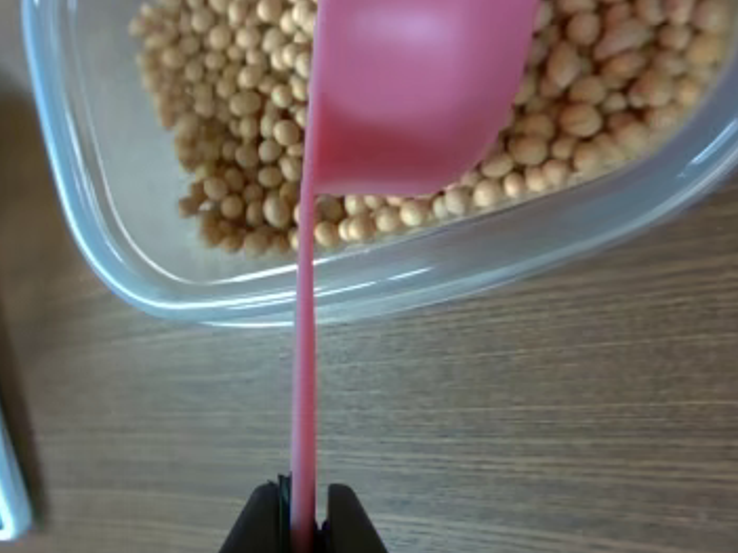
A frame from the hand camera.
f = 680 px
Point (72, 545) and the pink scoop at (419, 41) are 0.294 m apart.
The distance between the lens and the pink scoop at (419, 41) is 0.099 m.
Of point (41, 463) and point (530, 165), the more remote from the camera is point (41, 463).
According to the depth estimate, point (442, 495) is 0.212 m from the camera.
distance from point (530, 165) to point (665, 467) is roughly 0.091 m
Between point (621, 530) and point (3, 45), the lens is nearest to point (621, 530).
